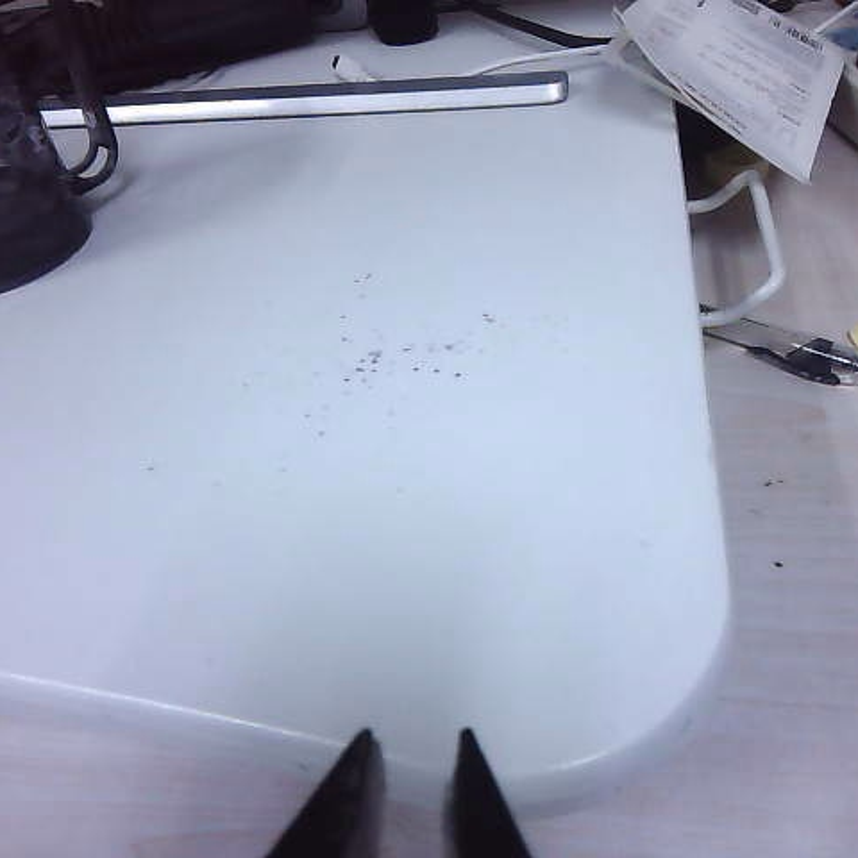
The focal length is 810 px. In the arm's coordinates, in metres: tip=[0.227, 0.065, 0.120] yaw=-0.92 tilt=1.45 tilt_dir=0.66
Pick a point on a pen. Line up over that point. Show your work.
Pen: pixel (814, 354)
Going straight down, the gripper lands: below the picture
Offset right in the picture ≈ 0.115 m
Offset up in the picture ≈ 0.207 m
Picture right, in the arm's axes = (cos(yaw), sin(yaw)) = (cos(-0.92), sin(-0.92)) = (0.606, -0.796)
Picture up, in the arm's axes = (-sin(yaw), cos(yaw)) = (0.796, 0.606)
Move = offset right · picture right + offset up · picture up = 0.115 · (0.606, -0.796) + 0.207 · (0.796, 0.606) = (0.234, 0.034) m
Goal = tip + move = (0.227, 0.065) + (0.234, 0.034) = (0.461, 0.099) m
Distance to move = √(0.234² + 0.034²) = 0.236 m
Lined up before the move (within 0.02 m)? 0.236 ≥ 0.02, so no
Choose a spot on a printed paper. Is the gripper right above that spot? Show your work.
Printed paper: pixel (733, 54)
Going straight down, the gripper lands: below the picture
Offset right in the picture ≈ 0.113 m
Offset up in the picture ≈ 0.359 m
Picture right, in the arm's axes = (cos(yaw), sin(yaw)) = (cos(-0.92), sin(-0.92)) = (0.606, -0.796)
Picture up, in the arm's axes = (-sin(yaw), cos(yaw)) = (0.796, 0.606)
Move = offset right · picture right + offset up · picture up = 0.113 · (0.606, -0.796) + 0.359 · (0.796, 0.606) = (0.354, 0.128) m
Goal = tip + move = (0.227, 0.065) + (0.354, 0.128) = (0.581, 0.193) m
Distance to move = √(0.354² + 0.128²) = 0.376 m
Lined up (within 0.02 m)? 0.376 ≥ 0.02, so no
